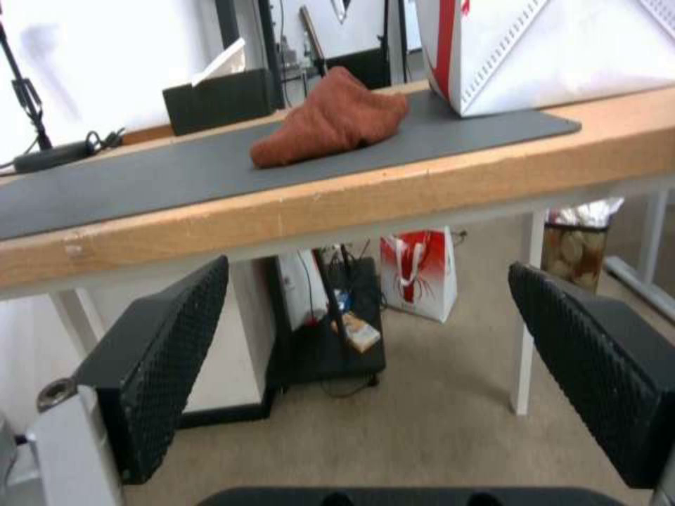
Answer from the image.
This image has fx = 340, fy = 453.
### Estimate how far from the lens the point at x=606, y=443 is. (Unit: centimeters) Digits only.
8.3

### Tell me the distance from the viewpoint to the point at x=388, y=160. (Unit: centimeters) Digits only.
25.6

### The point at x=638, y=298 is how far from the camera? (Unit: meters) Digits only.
1.329

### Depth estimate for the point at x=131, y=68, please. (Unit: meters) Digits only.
0.828

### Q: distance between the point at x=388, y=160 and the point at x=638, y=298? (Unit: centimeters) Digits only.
156.8

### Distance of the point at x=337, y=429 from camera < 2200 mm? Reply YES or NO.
YES

